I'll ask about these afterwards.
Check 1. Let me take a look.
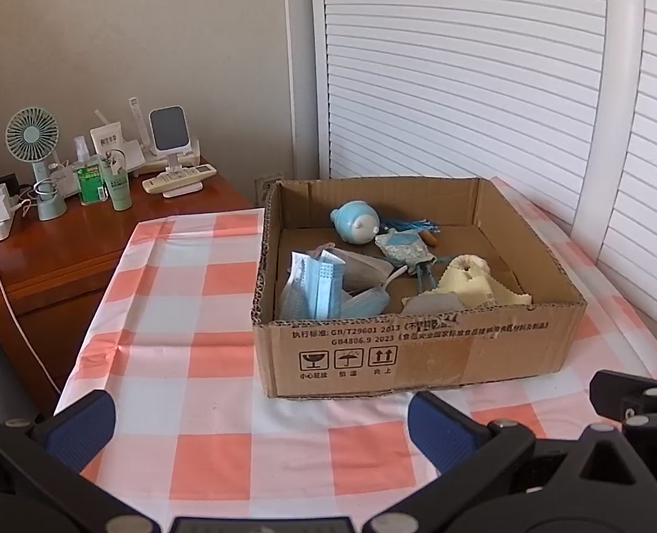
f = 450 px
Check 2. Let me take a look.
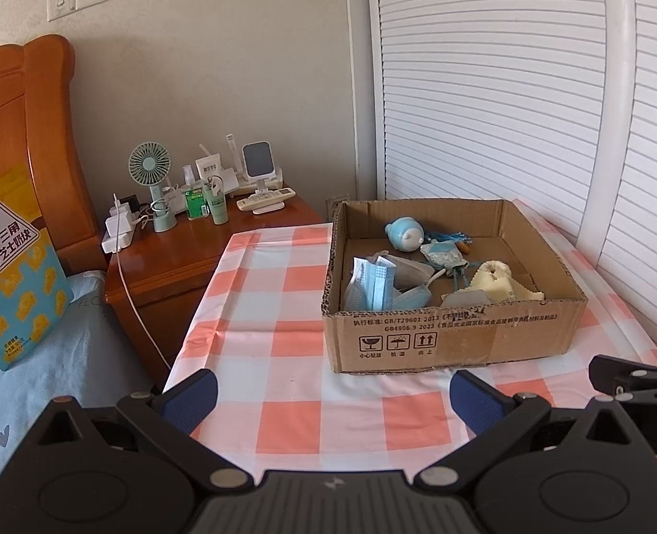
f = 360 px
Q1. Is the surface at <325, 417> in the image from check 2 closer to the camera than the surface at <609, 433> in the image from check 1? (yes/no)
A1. no

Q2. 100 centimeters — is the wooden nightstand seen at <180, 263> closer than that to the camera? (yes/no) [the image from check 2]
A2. yes

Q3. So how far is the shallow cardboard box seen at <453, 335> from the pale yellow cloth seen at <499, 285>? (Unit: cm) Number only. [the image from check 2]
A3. 11.1

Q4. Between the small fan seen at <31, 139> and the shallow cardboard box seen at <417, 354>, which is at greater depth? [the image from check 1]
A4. small fan

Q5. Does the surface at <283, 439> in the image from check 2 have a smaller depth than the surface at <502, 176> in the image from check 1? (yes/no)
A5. yes

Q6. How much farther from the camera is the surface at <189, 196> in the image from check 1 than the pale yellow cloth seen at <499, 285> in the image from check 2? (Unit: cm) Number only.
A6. 40.2

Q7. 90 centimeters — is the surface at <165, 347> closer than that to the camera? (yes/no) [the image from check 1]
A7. yes

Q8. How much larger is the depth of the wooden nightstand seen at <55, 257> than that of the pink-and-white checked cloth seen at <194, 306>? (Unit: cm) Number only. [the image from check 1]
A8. 17.9

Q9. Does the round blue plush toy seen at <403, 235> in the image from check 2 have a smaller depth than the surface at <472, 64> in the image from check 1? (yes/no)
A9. yes

